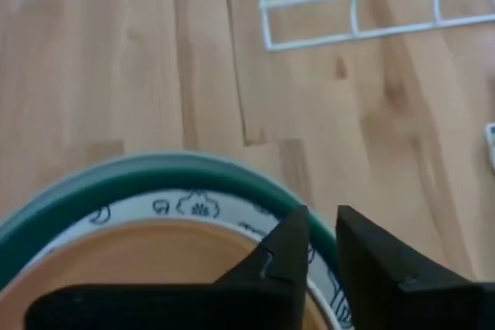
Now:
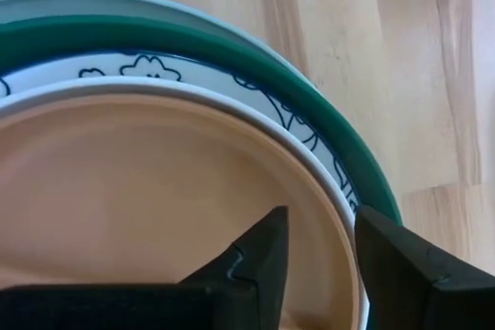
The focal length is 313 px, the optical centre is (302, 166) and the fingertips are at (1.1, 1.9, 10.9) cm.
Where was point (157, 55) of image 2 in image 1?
[205, 190]
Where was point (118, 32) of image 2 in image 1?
[181, 178]
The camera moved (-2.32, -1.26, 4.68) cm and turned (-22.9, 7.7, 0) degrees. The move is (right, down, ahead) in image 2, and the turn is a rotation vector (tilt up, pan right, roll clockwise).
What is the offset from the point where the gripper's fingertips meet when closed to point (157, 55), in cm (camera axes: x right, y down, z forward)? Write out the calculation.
In image 1: (205, 190)
Lens distortion: small
With the camera's turn undone = (205, 190) rotated by (22.9, -7.7, 0) degrees = (149, 59)
Parallax in x = 149 − 157 = -8 px, too small to triangulate
Estimated depth ≈ 11.6 cm
Right of the camera = (x − centre x) × depth ÷ focal length = (157 − 302) × 11.6 ÷ 313 = -5.4 cm
Down from the camera = (y − centre y) × depth ÷ focal length = (55 − 166) × 11.6 ÷ 313 = -4.1 cm
From the fingertips = (right, down, depth) − fingertips = (-5.4, -4.1, 11.6) − (1.1, 1.9, 10.9) = (-6.5, -6.0, 0.7) cm
Between the fingers? no
